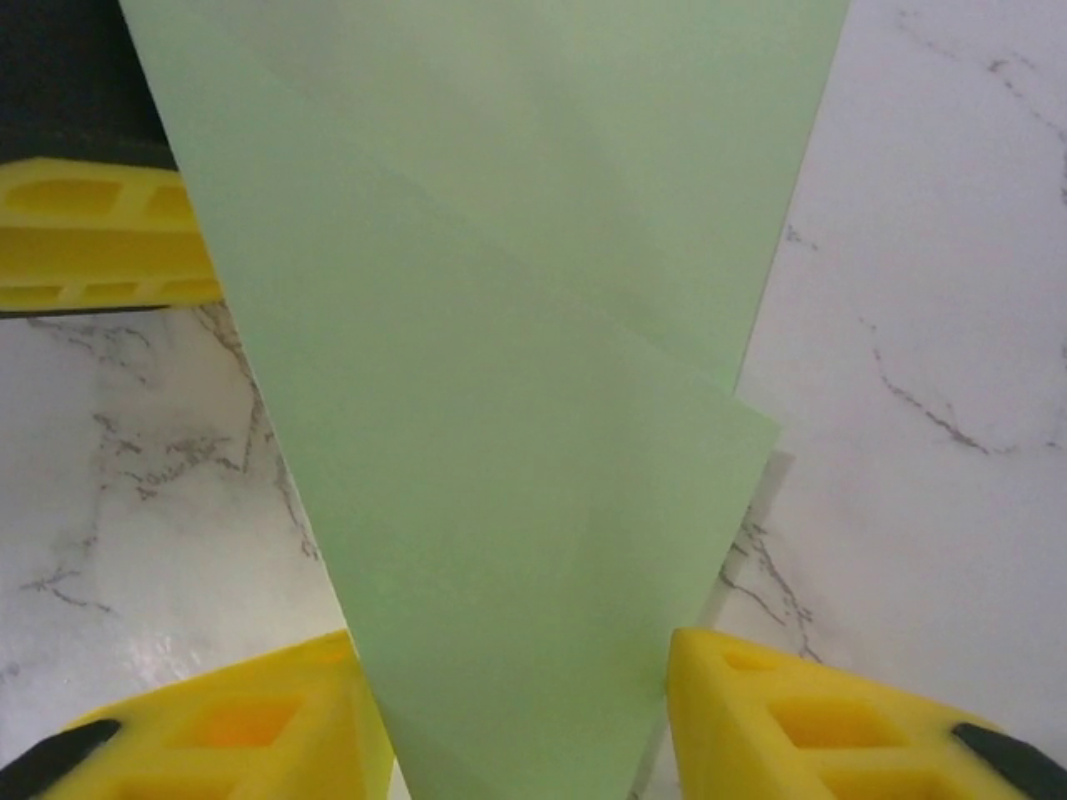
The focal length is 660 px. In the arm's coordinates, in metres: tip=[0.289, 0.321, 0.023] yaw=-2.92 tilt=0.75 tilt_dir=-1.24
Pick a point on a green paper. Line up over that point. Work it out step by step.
Green paper: pixel (524, 482)
Spot straight below the gripper: (539, 657)
Gap right in the image ≈ -0.002 m
Gap up in the image ≈ 0.025 m
Image right, in the arm's axes = (cos(yaw), sin(yaw)) = (cos(-2.92), sin(-2.92)) = (-0.976, -0.220)
Image up, in the arm's axes = (-sin(yaw), cos(yaw)) = (0.220, -0.976)
Move = gap right × image right + gap up × image up = -0.002 × (-0.976, -0.220) + 0.025 × (0.220, -0.976) = (0.007, -0.024) m
Goal = tip + move = (0.289, 0.321) + (0.007, -0.024) = (0.296, 0.297) m
Length of the move = √(0.007² + (-0.024)²) = 0.025 m
Lined up before the move (within 0.02 m)? 0.025 ≥ 0.02, so no
